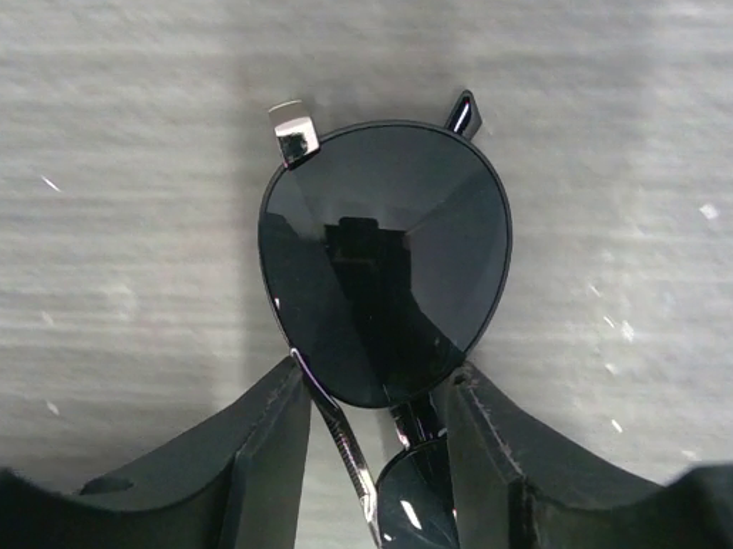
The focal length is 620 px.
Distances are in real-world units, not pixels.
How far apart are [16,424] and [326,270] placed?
10.8cm

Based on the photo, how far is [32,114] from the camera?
0.480 feet

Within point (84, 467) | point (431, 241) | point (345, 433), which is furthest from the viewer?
point (84, 467)

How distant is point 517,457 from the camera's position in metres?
0.084

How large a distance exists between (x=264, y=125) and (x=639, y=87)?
0.082 metres

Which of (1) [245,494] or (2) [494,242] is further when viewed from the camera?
(2) [494,242]

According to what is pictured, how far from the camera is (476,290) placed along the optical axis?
5.23 inches

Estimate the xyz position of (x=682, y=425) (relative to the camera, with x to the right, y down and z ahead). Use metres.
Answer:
(0.080, 0.039, 0.151)

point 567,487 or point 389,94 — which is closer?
point 567,487

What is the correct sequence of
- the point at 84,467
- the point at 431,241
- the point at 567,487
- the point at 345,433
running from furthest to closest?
the point at 84,467 > the point at 345,433 > the point at 431,241 > the point at 567,487

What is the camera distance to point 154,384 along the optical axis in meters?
0.165

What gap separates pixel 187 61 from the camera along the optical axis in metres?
0.139

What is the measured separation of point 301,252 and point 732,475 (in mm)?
107

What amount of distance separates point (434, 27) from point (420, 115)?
1.8 centimetres

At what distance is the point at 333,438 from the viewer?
16.4 cm

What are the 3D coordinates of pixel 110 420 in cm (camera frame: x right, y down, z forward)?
(-7.1, 4.0, 17.0)

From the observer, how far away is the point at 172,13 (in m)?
0.136

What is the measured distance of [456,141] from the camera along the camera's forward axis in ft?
0.432

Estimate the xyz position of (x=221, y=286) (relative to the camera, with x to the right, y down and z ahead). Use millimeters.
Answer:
(-36, 3, 154)

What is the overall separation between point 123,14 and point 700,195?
0.133 m

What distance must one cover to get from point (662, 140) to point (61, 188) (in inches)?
5.48

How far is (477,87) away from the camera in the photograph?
13.3 cm

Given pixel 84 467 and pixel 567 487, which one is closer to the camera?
pixel 567 487
